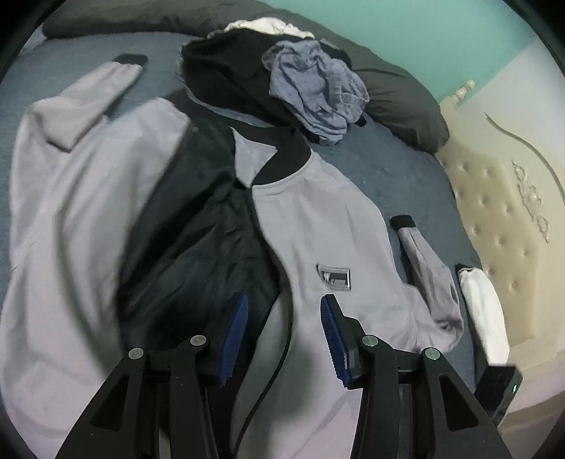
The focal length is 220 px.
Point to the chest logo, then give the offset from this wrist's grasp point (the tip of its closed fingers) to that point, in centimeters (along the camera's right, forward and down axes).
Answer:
(334, 277), offset (5.9, 11.1, 0.9)

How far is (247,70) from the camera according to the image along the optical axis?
1.009 feet

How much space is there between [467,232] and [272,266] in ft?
3.224

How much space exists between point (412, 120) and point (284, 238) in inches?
33.68

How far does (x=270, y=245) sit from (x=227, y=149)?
11.4 centimetres

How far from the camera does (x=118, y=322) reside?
12.5 cm

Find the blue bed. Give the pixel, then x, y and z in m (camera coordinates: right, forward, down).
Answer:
(405, 177), at (0.398, 0.601, -0.200)

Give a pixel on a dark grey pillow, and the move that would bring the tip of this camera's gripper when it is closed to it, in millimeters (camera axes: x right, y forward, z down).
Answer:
[399, 102], offset (456, 503, -568)

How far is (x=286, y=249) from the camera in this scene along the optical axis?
0.232m

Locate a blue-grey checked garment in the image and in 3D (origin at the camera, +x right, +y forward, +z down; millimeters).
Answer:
(315,91), at (63, 348, -288)

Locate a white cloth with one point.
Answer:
[483, 310]

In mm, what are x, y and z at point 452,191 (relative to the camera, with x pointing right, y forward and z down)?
(830, 801, -232)

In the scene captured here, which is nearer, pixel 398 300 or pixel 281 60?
pixel 398 300

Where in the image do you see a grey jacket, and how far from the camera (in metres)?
(318,226), 0.268 metres

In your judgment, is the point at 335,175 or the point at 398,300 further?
the point at 335,175

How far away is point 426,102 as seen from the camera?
26.04 inches

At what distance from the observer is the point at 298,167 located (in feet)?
0.961

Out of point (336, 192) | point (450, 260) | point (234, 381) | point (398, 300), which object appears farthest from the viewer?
point (450, 260)

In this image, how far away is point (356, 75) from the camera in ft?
1.385

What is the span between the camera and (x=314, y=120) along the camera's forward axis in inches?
15.51

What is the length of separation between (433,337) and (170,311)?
1.079 feet

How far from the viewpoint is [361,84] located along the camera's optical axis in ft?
1.440

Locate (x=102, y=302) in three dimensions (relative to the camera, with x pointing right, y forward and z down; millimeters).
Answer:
(-133, 114, 47)
